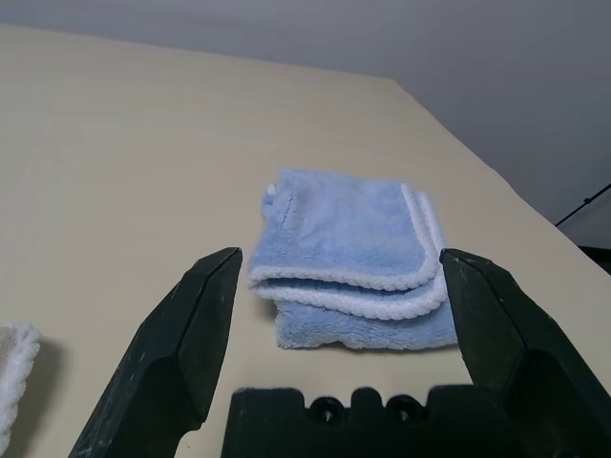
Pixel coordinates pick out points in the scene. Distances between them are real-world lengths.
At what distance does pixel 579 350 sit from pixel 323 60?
907 millimetres

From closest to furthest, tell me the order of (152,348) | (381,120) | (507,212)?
(152,348)
(507,212)
(381,120)

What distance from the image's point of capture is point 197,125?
0.447 m

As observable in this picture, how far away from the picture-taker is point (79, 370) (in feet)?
0.557

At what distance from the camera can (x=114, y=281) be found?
0.219 metres

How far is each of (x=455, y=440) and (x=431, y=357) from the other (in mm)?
146

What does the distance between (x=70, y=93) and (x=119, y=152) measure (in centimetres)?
21.2

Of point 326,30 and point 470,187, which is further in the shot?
point 326,30

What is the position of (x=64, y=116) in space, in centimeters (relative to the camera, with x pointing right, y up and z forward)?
(-26.9, 12.8, 42.5)

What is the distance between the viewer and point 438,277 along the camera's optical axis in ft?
0.619

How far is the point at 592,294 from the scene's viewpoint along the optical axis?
26.2 centimetres

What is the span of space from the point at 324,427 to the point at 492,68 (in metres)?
1.228

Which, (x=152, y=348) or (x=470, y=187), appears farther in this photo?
(x=470, y=187)

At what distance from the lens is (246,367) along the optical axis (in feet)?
0.599

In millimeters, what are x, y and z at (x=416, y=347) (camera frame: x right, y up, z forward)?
(60, -61, 192)

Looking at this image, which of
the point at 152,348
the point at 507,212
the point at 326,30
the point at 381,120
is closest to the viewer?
the point at 152,348

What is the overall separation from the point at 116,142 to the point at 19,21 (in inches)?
29.72

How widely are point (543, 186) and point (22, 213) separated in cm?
161.4

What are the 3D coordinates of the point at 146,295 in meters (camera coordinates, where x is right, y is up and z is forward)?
(-0.087, -0.038, 0.213)

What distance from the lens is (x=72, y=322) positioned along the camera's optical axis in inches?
7.54

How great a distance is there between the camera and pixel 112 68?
2.060ft

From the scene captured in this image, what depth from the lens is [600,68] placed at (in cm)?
109.2

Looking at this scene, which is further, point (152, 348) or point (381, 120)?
point (381, 120)
